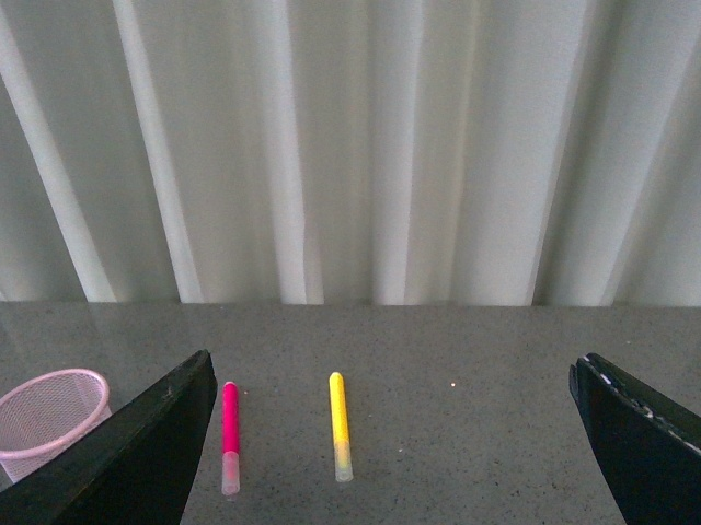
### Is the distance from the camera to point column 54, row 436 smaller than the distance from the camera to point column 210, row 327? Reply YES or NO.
YES

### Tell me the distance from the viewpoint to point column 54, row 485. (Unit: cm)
About 6.1 centimeters.

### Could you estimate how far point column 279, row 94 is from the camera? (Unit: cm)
Point column 279, row 94 sits about 51.4 centimeters away.

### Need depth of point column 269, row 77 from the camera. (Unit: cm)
Roughly 51.4 centimeters from the viewpoint.

